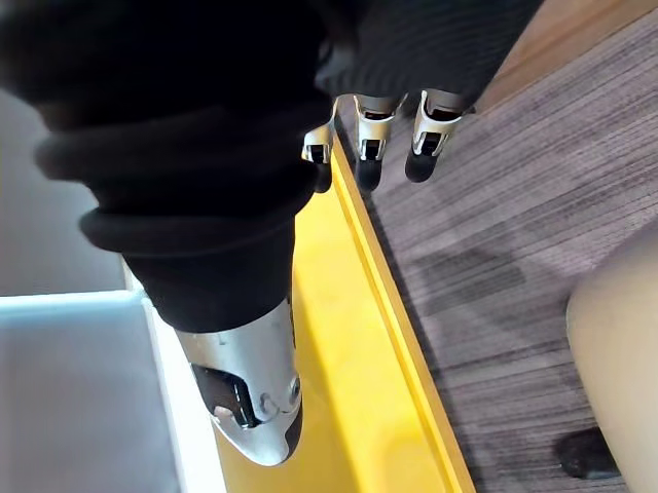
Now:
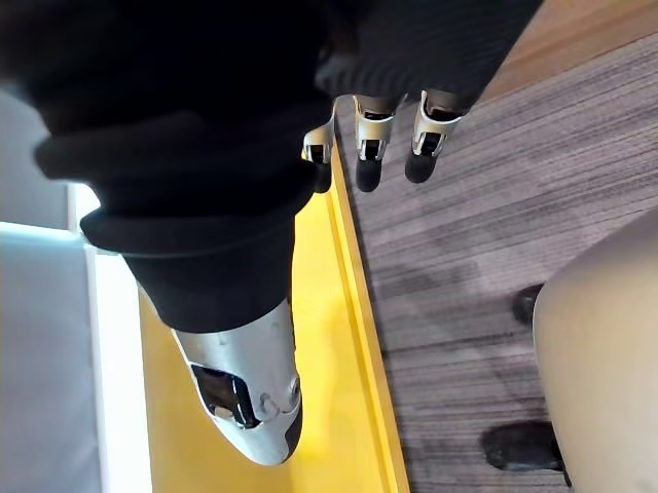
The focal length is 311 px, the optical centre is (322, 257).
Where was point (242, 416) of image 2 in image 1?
on the gripper
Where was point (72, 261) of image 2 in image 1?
[132, 318]
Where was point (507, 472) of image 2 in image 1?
[587, 482]
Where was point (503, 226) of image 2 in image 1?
[541, 226]
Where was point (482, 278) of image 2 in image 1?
[528, 284]
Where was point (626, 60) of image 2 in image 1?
[642, 33]
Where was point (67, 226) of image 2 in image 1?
[125, 287]
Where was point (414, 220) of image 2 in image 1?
[445, 233]
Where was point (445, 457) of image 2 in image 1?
[519, 473]
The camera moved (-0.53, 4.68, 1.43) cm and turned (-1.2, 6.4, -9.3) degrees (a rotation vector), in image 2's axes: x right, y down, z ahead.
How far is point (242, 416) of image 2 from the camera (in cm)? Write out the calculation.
Same point in image 1: it moves with the camera, so can't triangulate
Depth ≈ 8.9 cm
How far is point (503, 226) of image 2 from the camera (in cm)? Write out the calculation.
Same point in image 1: (541, 226)
Lens distortion: small
With the camera's turn undone = (541, 226) rotated by (1.2, -6.4, 9.3) degrees = (495, 253)
Parallax in y = 253 − 226 = 27 px
Pixels from centre = 253 − 257 = -4 px
Depth = (focal length × move down − pixels from centre × move ahead) ÷ parallax = (311 × 4.68 − (-4) × 1.43) ÷ 27 = (1455.48 − (-5.72)) ÷ 27 = 1461.2 ÷ 27 = 54.1 cm
